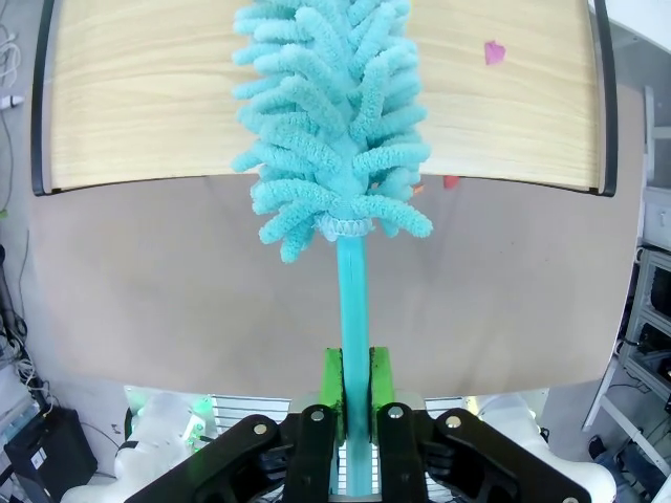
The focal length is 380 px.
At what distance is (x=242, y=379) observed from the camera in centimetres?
64.5

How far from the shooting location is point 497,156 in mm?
216

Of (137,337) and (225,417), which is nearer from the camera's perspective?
(137,337)

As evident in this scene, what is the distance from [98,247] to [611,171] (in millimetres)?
720

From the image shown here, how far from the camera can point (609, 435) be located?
1.75 m

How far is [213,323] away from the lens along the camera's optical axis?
2.025 feet

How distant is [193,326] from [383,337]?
0.33 meters

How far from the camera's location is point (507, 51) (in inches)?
7.84

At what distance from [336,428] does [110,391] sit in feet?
6.71

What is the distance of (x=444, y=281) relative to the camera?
1.955ft

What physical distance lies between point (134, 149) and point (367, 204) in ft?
0.60

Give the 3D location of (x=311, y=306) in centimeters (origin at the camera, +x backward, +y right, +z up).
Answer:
(-60.8, -3.5, -7.4)

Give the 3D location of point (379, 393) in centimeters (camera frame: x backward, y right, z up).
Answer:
(-11.6, 1.5, -4.3)

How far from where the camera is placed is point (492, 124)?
0.21 metres

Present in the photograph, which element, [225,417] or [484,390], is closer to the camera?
[484,390]

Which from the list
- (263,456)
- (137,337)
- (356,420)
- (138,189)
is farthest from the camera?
(137,337)

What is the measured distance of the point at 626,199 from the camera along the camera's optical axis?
1.820 feet

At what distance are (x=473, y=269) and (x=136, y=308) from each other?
0.59 metres

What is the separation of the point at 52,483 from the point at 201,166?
223.0cm

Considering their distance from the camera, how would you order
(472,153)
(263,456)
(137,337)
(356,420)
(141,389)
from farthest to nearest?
(141,389), (137,337), (472,153), (356,420), (263,456)

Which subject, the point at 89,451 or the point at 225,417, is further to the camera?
the point at 89,451

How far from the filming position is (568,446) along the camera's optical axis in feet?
5.76

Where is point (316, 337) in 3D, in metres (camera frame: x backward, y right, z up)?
(-0.622, -0.029, -0.129)
